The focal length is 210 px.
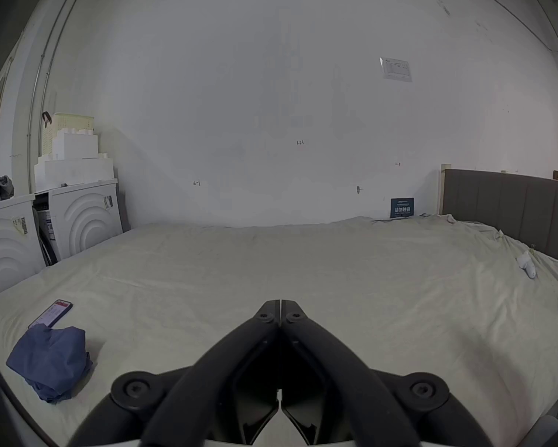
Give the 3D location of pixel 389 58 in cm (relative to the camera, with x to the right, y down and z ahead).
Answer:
(72.0, -105.1, 94.0)

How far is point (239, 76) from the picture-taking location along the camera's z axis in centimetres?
103.8

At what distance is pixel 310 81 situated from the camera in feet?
3.377

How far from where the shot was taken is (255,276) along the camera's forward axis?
1.953ft

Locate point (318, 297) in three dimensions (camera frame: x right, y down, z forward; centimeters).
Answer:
(9.5, 18.1, 48.4)

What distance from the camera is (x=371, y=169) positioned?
114.4 cm

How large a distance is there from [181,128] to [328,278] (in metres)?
1.204

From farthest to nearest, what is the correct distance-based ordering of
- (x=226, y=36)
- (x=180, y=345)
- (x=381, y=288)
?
(x=226, y=36)
(x=381, y=288)
(x=180, y=345)

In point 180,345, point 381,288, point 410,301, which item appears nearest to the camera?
point 180,345

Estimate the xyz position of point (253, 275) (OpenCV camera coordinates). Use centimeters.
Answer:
(-7.5, 15.3, 60.5)

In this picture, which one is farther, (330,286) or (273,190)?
(273,190)

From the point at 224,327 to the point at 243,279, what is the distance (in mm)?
201

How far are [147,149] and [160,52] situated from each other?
2.398 feet

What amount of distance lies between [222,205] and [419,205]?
4.173ft

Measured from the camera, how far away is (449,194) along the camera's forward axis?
3.222 feet

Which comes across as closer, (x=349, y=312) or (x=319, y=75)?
(x=349, y=312)

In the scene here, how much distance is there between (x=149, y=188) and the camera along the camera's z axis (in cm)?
124.3

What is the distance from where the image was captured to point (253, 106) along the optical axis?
3.566 ft

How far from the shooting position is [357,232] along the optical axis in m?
0.923

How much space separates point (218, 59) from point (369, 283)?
1421 mm

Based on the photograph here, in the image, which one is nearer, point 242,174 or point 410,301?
point 410,301

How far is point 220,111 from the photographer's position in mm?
1101

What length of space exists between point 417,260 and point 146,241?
3.756 ft
